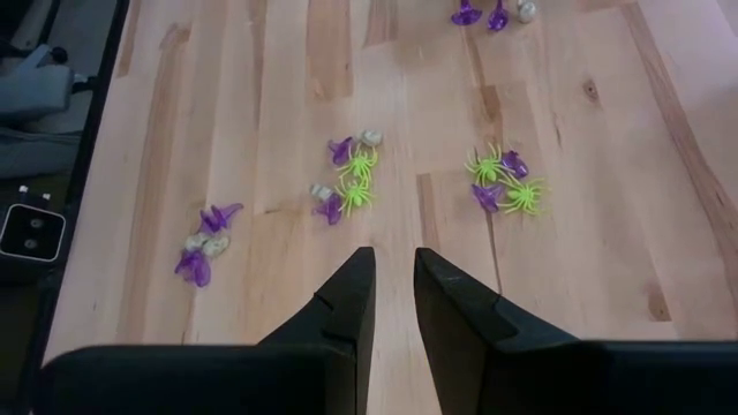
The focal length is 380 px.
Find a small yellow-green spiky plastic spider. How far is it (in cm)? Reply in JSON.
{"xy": [488, 168], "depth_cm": 25.5}
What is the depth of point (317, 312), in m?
0.07
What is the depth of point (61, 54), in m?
2.13
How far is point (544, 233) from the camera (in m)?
0.23
